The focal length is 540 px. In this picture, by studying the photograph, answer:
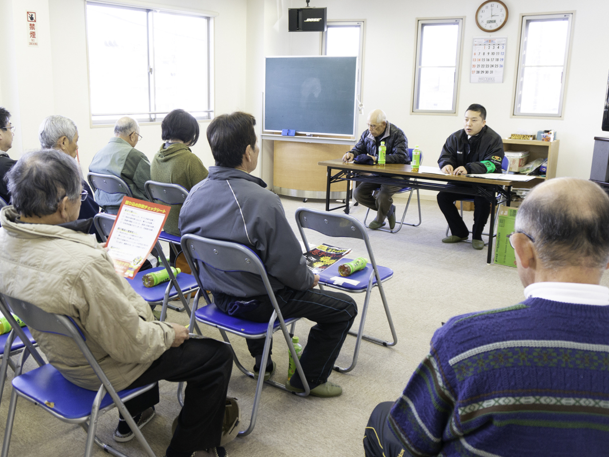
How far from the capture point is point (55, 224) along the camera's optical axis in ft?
5.00

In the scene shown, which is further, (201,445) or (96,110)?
(96,110)

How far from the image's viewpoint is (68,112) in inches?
205

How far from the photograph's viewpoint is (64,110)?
5185mm

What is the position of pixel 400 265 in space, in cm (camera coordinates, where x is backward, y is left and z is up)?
(-435, -78, -30)

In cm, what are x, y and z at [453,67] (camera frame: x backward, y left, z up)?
(-684, -190, 204)

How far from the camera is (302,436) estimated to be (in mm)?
2109

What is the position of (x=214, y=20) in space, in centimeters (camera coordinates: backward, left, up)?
(-659, 111, 256)

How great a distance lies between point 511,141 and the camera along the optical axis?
6223mm

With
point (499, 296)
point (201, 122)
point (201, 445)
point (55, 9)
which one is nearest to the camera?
point (201, 445)

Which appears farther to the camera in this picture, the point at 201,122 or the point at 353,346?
the point at 201,122

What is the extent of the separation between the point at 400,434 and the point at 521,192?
392cm

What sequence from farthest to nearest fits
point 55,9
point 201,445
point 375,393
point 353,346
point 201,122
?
point 201,122 > point 55,9 > point 353,346 > point 375,393 > point 201,445

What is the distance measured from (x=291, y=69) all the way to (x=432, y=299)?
4.20 metres

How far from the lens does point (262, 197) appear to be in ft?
6.65

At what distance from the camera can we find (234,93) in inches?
279

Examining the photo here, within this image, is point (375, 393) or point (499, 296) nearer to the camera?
point (375, 393)

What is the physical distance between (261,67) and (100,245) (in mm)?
5902

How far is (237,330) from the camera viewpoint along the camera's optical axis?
2028 millimetres

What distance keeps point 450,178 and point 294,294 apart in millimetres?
2754

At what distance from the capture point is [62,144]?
10.3 ft

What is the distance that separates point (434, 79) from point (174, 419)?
595 centimetres

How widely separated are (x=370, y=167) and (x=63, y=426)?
3627 millimetres
